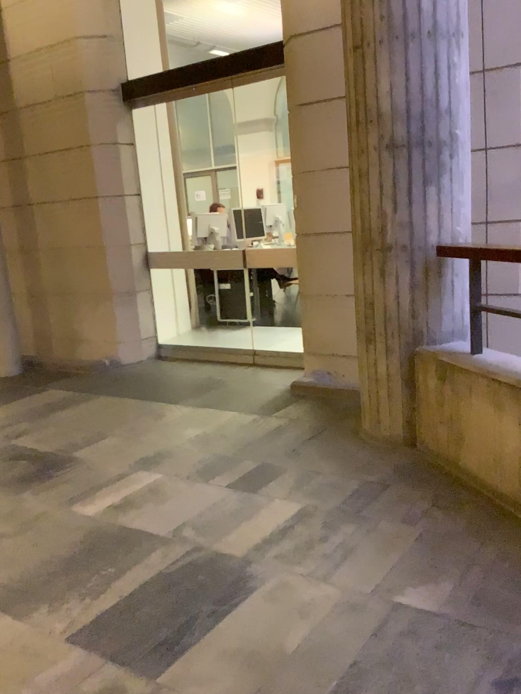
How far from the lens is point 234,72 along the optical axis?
4719mm

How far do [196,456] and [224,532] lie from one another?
84 cm

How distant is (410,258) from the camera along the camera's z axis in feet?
9.73

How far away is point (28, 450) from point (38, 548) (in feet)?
4.00

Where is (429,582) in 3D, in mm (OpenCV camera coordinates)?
(512, 714, 2045)

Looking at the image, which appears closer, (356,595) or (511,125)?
(356,595)

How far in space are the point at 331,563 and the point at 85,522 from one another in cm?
104

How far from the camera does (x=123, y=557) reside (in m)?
2.36

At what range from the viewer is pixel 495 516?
2.43 m

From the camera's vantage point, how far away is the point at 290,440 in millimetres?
3413

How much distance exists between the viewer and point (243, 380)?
471 cm

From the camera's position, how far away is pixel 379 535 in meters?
2.36

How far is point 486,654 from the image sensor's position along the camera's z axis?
1714 millimetres

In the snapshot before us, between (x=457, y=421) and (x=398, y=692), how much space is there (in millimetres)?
1361

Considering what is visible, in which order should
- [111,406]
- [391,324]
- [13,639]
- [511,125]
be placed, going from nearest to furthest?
1. [13,639]
2. [391,324]
3. [511,125]
4. [111,406]

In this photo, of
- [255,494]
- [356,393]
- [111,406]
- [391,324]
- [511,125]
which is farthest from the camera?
[111,406]

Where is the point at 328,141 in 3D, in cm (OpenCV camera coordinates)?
(41, -125, 408)

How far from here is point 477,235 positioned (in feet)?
12.2

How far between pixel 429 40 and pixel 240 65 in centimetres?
217

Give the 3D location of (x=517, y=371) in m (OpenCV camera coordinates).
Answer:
(0.92, 0.09, 2.43)

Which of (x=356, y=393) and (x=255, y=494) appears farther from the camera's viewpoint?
(x=356, y=393)

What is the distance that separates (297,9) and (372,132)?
1.64 metres

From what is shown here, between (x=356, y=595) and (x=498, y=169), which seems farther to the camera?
(x=498, y=169)
